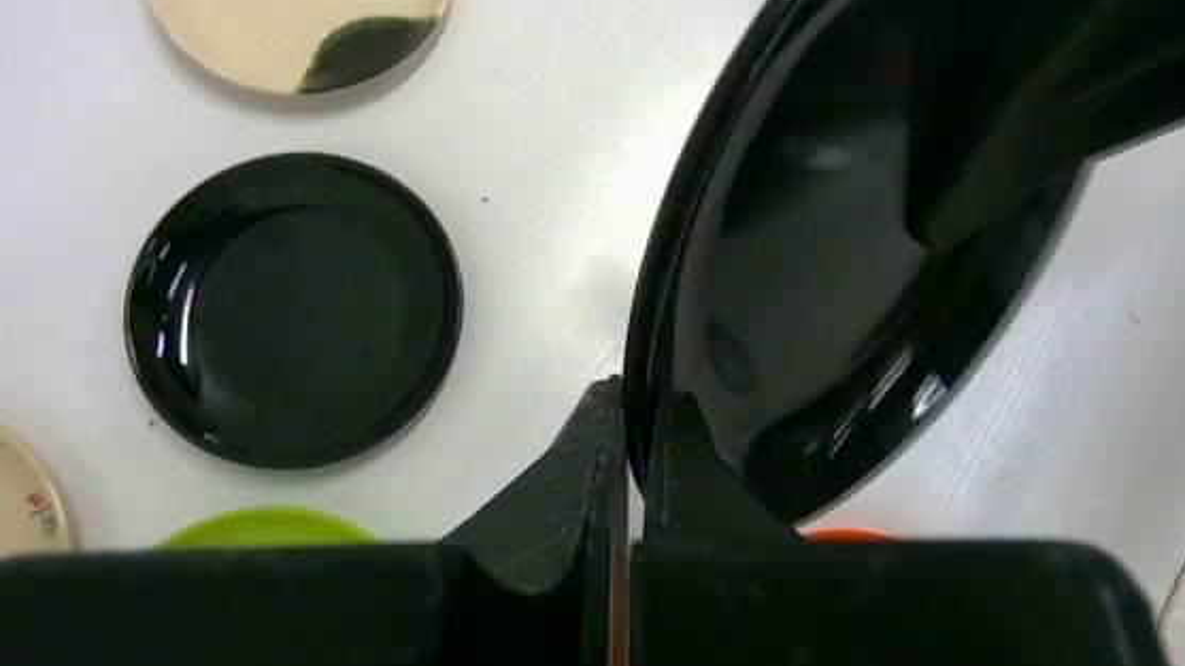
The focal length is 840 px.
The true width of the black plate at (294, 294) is 14.8 centimeters.
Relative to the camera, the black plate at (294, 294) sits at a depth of 39.7 centimeters.
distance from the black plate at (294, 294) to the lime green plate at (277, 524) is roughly 10.7 centimeters
